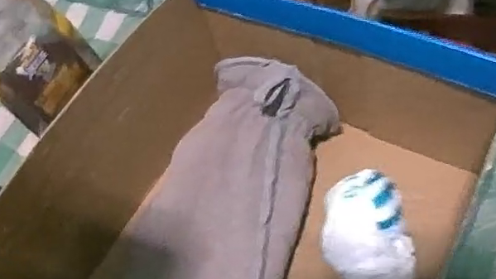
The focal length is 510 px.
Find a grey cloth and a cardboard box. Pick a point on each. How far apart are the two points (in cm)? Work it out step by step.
Grey cloth: at (220, 224), depth ≈ 30.7 cm
Cardboard box: at (422, 105), depth ≈ 30.1 cm
Difference in the image plane ≈ 14.2 cm
Depth difference = 30.7 − 30.1 = 0.6 cm
Distance = √(difference in the image plane² + depth difference²) = √(14.2² + 0.6²) = 14.2 cm
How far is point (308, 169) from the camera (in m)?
0.333
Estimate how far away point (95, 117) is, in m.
0.302
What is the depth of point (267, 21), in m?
0.312
